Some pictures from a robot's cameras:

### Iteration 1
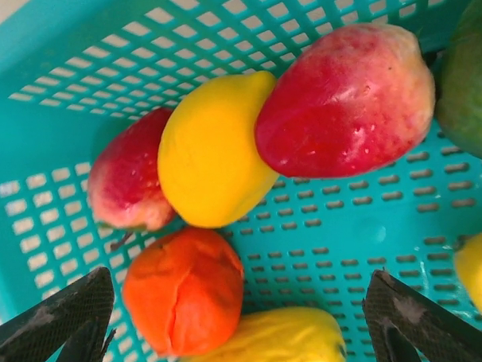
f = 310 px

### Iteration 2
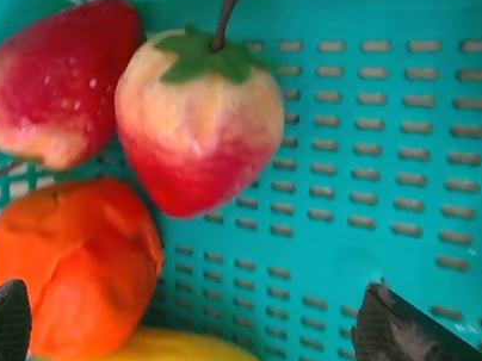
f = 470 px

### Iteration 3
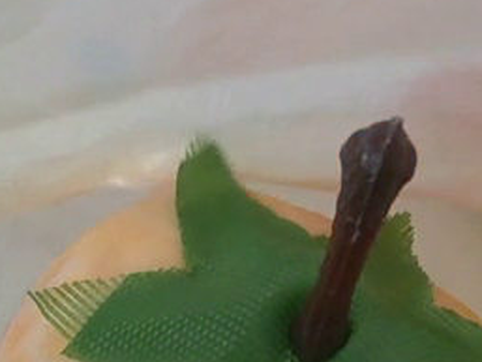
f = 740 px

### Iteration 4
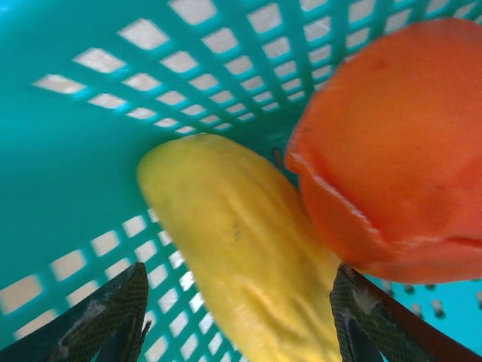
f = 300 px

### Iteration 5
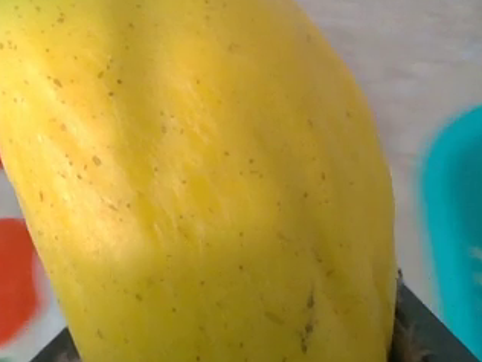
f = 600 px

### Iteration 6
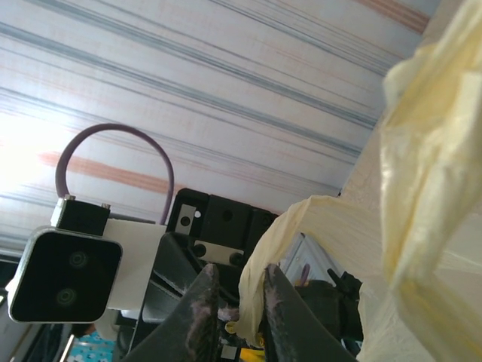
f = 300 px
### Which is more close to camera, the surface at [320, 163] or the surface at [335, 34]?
It's the surface at [335, 34].

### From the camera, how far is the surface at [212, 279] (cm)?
Depth: 8.1 centimeters.

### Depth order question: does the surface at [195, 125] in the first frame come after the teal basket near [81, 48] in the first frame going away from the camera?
Yes

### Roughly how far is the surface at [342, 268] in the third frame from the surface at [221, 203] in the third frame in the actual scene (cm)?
Best guess: 2.0 centimeters.

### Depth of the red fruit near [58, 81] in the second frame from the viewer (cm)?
16.0 centimeters, roughly.

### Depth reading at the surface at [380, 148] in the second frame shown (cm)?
Close to 17.1 centimeters.

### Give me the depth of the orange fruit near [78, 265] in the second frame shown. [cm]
Its depth is about 16.6 centimeters.

